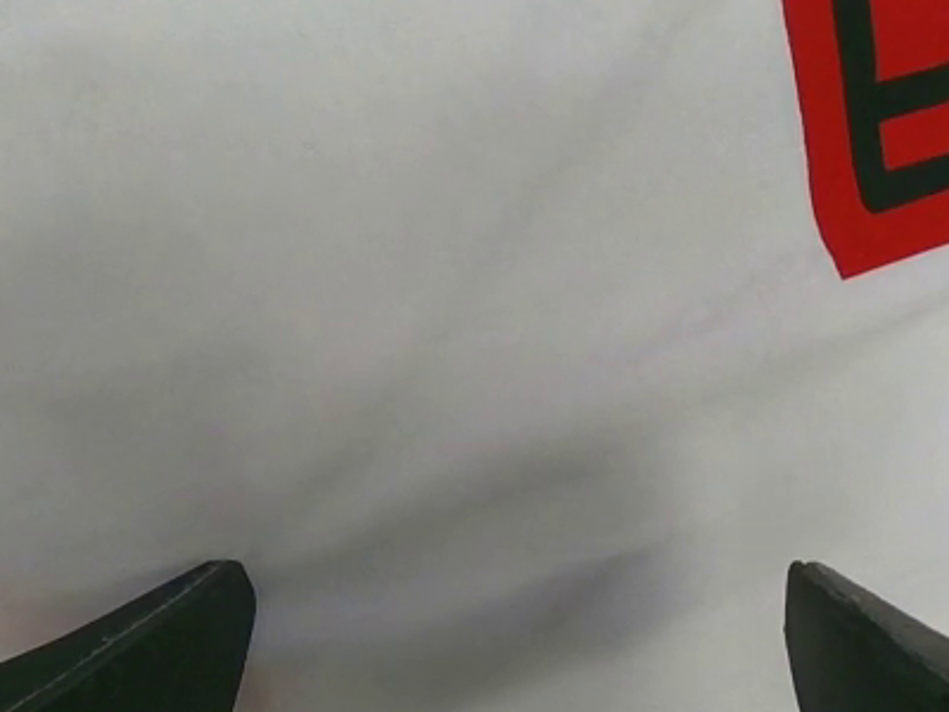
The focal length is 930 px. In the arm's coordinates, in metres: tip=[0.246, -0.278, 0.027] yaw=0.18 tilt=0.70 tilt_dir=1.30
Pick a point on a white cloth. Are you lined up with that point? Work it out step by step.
White cloth: pixel (323, 219)
Spot straight below the gripper: (481, 546)
Error right in the picture ≈ -0.025 m
Error up in the picture ≈ 0.056 m
Picture right, in the arm's axes = (cos(yaw), sin(yaw)) = (cos(0.18), sin(0.18)) = (0.984, 0.179)
Picture up, in the arm's axes = (-sin(yaw), cos(yaw)) = (-0.179, 0.984)
Move = error right · picture right + error up · picture up = -0.025 · (0.984, 0.179) + 0.056 · (-0.179, 0.984) = (-0.035, 0.051) m
Goal = tip + move = (0.246, -0.278) + (-0.035, 0.051) = (0.211, -0.227) m
Distance to move = √((-0.035)² + 0.051²) = 0.062 m
Lined up (within 0.02 m)? 0.062 ≥ 0.02, so no
